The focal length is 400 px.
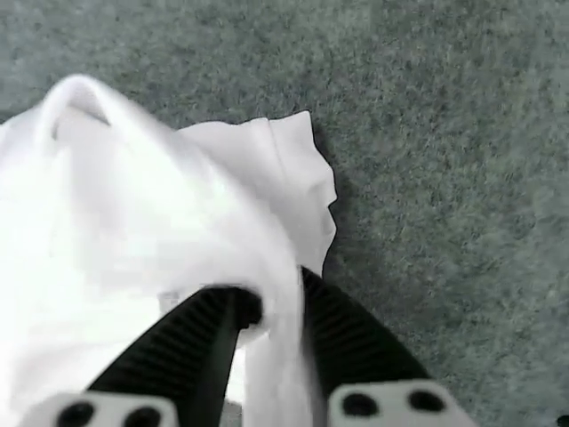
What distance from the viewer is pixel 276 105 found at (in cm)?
18.5

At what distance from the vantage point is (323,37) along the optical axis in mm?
181

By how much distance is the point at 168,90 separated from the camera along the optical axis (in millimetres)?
181

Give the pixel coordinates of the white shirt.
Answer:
(116,205)

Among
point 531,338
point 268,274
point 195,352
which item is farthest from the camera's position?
point 531,338

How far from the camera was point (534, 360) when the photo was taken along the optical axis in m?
0.215

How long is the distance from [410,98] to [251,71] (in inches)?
2.92

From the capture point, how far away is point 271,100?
0.605ft

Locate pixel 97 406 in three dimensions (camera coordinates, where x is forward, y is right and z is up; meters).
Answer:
(0.072, -0.032, -0.035)

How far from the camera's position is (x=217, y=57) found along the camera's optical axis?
0.590 feet

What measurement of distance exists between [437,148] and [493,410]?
0.481 ft

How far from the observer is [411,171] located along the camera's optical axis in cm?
19.4

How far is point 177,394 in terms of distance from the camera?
0.078 m

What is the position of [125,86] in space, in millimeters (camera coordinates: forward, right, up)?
(180, -66, 54)

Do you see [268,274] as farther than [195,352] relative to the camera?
Yes

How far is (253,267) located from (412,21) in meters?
0.135

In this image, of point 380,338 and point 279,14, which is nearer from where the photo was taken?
point 380,338

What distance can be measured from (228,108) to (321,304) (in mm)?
110
